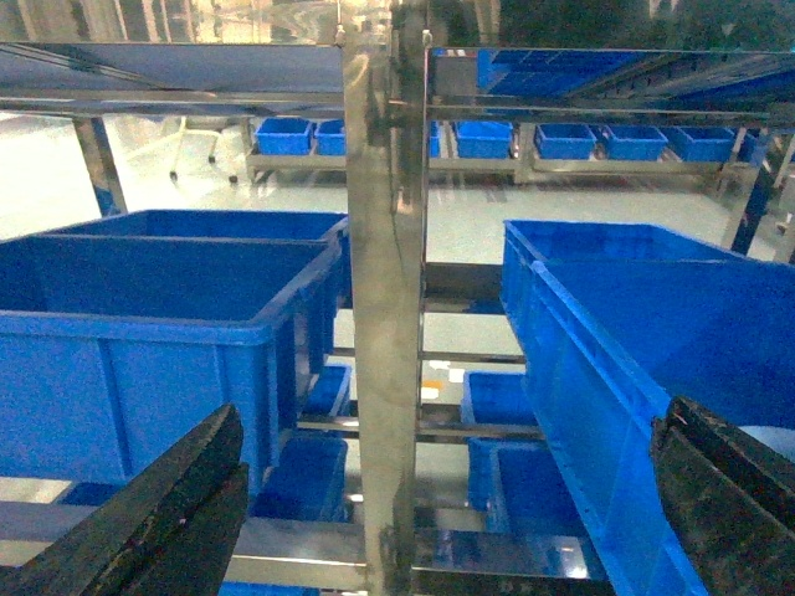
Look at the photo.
**Question:** Quick one: is the steel shelf post at <388, 311> leftward of the tool tip? Answer yes or no.
**Answer:** Yes.

**Question:** How much farther forward along the gripper's axis is the steel shelf post at <388, 311> than the fingertips? Answer in a sentence.
**Answer:** I'd say 16.5 cm.

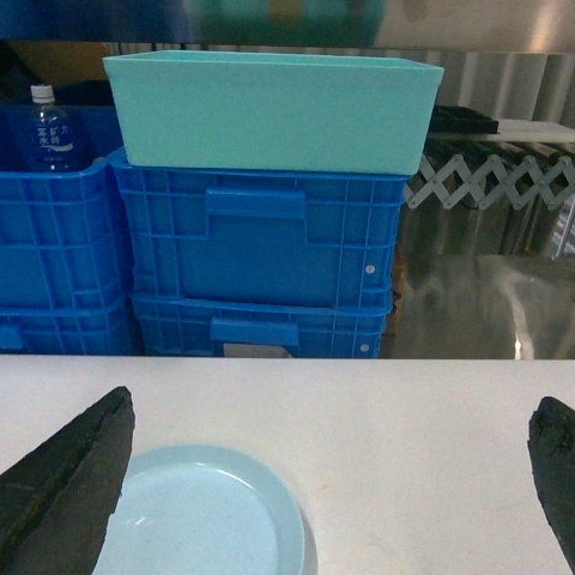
**Question:** Quick one: is the blue tray at <201, 516> leftward of the tool tip? Answer yes or no.
**Answer:** Yes.

**Question:** How much farther forward along the gripper's axis is the blue tray at <201, 516> than the fingertips? Answer in a sentence.
**Answer:** I'd say 15.5 cm.

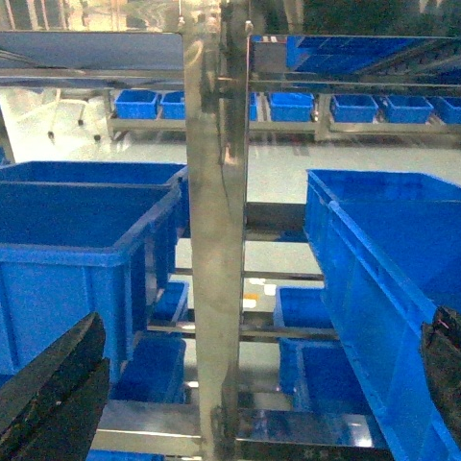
**Question:** Quick one: is the shelf post at <217, 241> leftward of the tool tip? Answer yes or no.
**Answer:** Yes.

**Question:** How much farther forward along the gripper's axis is the shelf post at <217, 241> than the fingertips? Answer in a sentence.
**Answer:** I'd say 16.4 cm.

